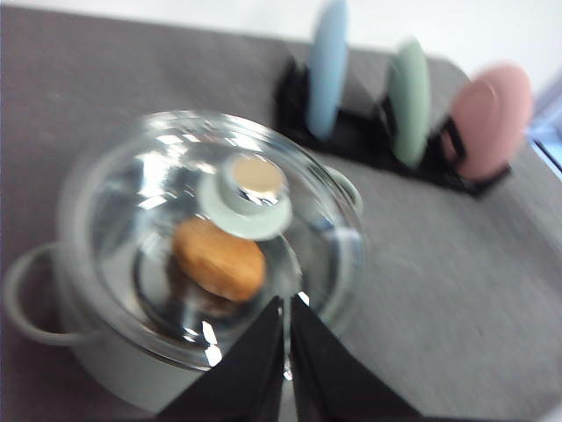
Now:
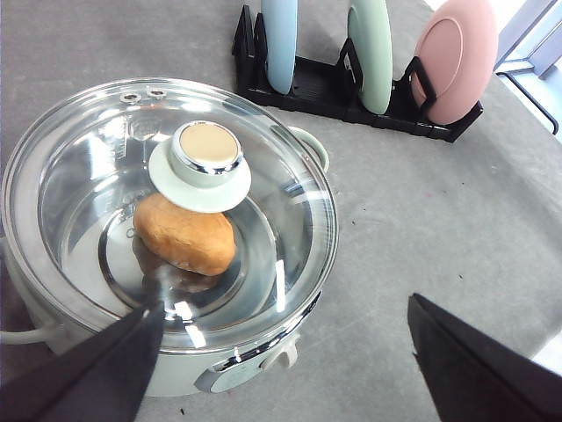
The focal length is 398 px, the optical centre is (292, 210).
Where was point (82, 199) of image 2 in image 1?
[129, 216]
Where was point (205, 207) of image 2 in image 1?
[244, 232]
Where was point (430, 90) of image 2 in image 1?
[461, 147]
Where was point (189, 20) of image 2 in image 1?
[237, 64]
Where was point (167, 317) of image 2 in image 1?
[187, 338]
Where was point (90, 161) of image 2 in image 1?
[141, 182]
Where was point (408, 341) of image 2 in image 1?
[422, 391]
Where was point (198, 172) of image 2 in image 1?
[244, 200]
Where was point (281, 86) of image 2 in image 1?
[318, 131]
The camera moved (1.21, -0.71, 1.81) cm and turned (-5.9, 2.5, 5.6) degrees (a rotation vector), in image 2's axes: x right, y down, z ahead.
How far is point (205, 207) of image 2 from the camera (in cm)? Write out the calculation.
Match in image 1: (244, 232)
Lens distortion: small
With the camera's turn undone = (244, 232) rotated by (5.9, -2.5, -5.6) degrees = (227, 197)
Parallax in x = 227 − 205 = 22 px
Pixels from centre = 227 − 292 = -65 px
Depth = (focal length × move right − pixels from centre × move ahead) ÷ parallax = (398 × 1.21 − (-65) × 1.81) ÷ 22 = (481.58 − (-117.65)) ÷ 22 = 599.23 ÷ 22 = 27.2 cm
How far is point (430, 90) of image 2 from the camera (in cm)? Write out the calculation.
Match in image 1: (461, 147)
Lens distortion: small
With the camera's turn undone = (461, 147) rotated by (5.9, -2.5, -5.6) degrees = (436, 90)
Parallax in x = 436 − 430 = 6 px, too small to triangulate
Depth by eye ≈ 65.8 cm
